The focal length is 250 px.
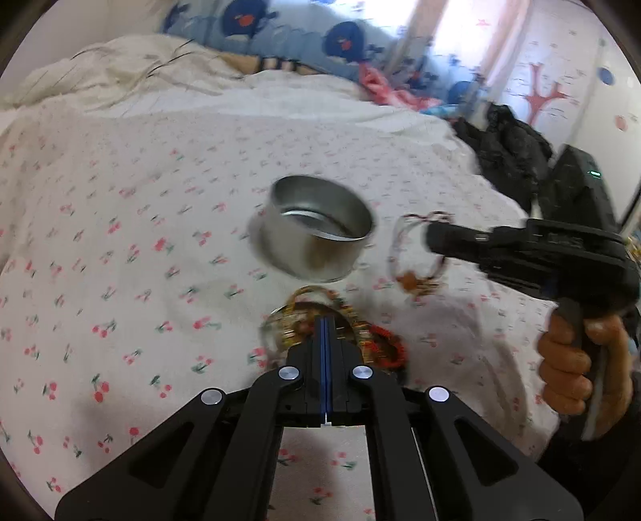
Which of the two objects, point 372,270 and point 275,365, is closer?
point 275,365

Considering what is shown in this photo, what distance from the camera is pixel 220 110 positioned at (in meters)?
0.46

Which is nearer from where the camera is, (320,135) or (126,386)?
(126,386)

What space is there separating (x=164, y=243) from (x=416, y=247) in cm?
26.9

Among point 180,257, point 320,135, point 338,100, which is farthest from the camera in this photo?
point 338,100

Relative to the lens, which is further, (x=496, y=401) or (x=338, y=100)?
(x=338, y=100)

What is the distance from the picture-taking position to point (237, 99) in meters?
0.50

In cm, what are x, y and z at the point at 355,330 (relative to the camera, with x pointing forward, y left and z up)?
(17.5, -2.7, -5.1)

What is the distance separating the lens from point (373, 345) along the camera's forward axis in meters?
0.17

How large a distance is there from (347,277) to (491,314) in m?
0.18

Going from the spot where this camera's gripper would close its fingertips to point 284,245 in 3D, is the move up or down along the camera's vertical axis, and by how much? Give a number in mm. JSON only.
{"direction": "up", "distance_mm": 47}

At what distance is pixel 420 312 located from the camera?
0.21 meters

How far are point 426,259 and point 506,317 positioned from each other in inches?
5.06

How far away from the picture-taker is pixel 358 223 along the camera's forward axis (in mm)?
240

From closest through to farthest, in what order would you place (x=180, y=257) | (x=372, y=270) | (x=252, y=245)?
(x=180, y=257) → (x=252, y=245) → (x=372, y=270)

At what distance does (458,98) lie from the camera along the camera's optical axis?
1036 mm

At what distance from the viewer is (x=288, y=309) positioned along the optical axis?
0.17 meters

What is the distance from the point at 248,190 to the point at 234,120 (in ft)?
0.84

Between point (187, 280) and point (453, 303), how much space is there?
0.828 feet

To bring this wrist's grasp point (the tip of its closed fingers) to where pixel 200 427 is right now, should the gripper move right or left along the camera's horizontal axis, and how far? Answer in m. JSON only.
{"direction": "left", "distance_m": 0.032}

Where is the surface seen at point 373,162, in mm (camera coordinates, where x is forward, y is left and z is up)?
(443, -105, 191)

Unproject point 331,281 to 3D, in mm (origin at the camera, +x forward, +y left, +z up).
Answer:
(213, -11, -18)

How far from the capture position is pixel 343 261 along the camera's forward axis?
200 mm

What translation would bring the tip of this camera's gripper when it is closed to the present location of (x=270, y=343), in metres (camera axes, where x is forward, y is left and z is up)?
(0.027, 0.032, -0.021)

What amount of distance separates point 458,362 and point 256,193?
0.27 m

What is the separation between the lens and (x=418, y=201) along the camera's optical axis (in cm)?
36.0

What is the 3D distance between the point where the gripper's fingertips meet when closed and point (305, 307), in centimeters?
4.7
